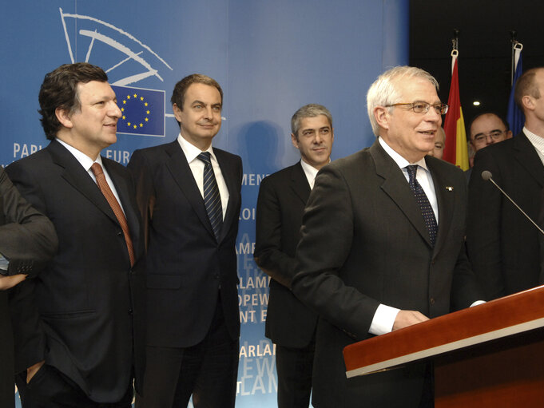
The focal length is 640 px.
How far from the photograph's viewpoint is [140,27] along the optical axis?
3604 millimetres

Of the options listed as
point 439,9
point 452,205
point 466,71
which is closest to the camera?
point 452,205

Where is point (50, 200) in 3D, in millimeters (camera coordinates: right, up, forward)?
(-791, 11, 2276)

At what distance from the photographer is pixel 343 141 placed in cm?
422

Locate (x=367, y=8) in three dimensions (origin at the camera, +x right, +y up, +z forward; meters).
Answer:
(0.64, 1.32, 4.29)

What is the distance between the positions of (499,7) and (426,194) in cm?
570

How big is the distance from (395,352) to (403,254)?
1.99ft

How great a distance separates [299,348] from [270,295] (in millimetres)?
350

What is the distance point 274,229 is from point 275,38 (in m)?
1.30

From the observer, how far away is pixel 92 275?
229 centimetres

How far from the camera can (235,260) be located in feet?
10.6

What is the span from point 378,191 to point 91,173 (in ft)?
3.72

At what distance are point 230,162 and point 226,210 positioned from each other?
334mm

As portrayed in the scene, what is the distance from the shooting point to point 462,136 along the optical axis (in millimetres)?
5257

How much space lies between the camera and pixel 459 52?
8.73 m

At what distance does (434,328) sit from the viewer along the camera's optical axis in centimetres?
132

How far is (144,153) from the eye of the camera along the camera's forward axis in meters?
3.18

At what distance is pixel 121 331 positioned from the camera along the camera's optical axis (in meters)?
2.35

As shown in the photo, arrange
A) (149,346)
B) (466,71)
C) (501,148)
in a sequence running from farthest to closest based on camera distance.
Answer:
(466,71)
(501,148)
(149,346)

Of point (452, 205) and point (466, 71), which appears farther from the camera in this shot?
point (466, 71)

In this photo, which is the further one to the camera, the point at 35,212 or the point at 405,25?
the point at 405,25

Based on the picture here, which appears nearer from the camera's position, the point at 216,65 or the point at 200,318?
the point at 200,318

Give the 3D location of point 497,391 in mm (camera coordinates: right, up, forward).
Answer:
(475, -395, 1336)
